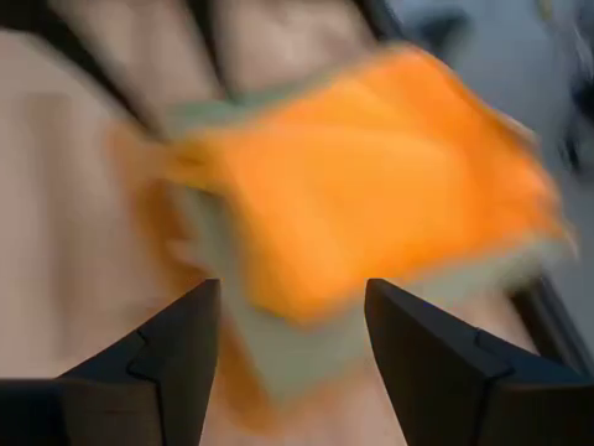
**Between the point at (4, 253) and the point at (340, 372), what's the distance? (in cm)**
22.4 cm.

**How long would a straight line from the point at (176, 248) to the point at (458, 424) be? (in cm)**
22.4 cm.

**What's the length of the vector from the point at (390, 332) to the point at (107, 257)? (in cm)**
21.3 cm.

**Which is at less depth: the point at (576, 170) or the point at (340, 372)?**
The point at (340, 372).

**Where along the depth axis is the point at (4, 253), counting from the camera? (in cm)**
23.4 cm.

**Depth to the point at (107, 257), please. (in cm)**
25.0 cm.

